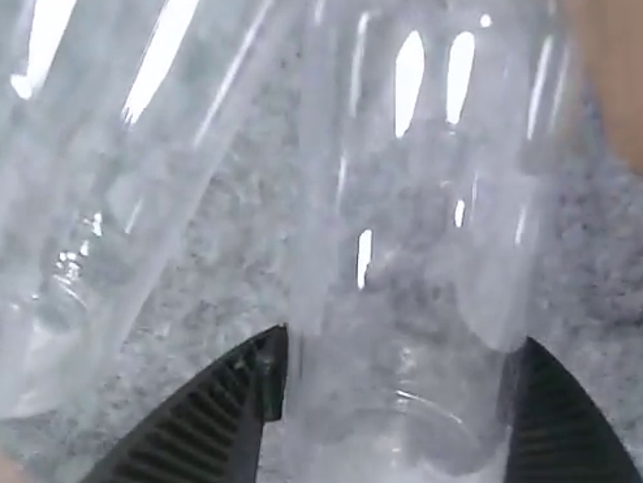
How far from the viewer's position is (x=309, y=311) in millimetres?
128

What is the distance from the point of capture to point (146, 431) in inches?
3.76

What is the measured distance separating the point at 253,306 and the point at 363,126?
50 mm

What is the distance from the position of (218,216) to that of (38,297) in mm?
45

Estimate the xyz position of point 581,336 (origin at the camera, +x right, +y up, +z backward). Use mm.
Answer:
(61, -22, -134)

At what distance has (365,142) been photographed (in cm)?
11.2

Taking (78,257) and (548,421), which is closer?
(548,421)

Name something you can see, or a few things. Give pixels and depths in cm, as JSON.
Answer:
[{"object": "uncapped bottle", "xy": [400, 333], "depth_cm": 12.6}]

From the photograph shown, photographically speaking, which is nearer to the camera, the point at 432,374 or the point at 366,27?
the point at 366,27

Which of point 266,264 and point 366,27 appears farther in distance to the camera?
point 266,264

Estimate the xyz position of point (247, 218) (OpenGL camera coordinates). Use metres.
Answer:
(-0.016, 0.005, -0.128)

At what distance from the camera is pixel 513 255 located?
0.403ft

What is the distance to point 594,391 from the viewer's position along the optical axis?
0.139 m

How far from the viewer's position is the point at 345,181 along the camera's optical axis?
4.58 inches

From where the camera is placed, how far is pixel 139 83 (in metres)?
0.118

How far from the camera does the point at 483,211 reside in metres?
0.117

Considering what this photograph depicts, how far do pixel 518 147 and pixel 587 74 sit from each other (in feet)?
0.063

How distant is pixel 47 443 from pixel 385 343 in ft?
0.300
